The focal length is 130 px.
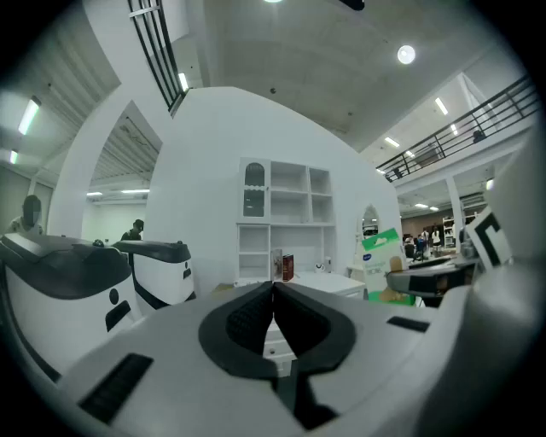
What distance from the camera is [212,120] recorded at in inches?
59.61

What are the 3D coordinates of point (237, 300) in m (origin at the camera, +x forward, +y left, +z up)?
(0.072, 0.022, -0.052)

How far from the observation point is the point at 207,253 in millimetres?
1262

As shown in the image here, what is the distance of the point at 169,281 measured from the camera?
2.135 ft

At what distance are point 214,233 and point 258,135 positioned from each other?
1.395m

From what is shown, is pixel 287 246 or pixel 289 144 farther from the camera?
pixel 289 144

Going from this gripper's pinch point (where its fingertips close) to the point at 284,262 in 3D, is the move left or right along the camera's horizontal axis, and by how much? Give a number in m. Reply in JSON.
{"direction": "right", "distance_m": 0.100}

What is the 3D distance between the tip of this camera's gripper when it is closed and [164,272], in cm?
91.5

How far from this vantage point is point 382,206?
1.800 metres

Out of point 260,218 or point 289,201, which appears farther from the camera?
point 289,201

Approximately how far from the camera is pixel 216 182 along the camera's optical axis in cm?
139.1

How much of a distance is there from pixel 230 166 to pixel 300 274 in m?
1.461

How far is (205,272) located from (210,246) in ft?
0.961

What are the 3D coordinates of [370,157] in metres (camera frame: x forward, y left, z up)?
(4.719, -4.487, 2.782)

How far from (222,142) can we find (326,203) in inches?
59.81

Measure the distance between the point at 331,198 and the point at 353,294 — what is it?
97.5 cm

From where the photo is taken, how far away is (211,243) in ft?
4.210

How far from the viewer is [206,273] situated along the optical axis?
4.020 feet

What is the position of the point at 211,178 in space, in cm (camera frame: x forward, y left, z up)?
(138.7, 71.3, 46.2)

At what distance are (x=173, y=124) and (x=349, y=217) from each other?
2.952 metres

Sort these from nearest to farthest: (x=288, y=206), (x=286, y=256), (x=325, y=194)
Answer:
(x=286, y=256) < (x=325, y=194) < (x=288, y=206)

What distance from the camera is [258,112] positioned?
5.475 feet

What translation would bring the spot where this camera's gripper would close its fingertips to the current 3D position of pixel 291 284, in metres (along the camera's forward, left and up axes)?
(-0.014, -0.007, 0.000)

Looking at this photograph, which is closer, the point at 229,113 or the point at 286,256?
the point at 286,256

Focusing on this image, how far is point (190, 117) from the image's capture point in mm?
1478

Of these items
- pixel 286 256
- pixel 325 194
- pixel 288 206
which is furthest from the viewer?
pixel 288 206

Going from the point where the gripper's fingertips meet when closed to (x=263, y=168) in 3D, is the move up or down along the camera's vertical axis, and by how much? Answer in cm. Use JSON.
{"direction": "up", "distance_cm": 54.5}
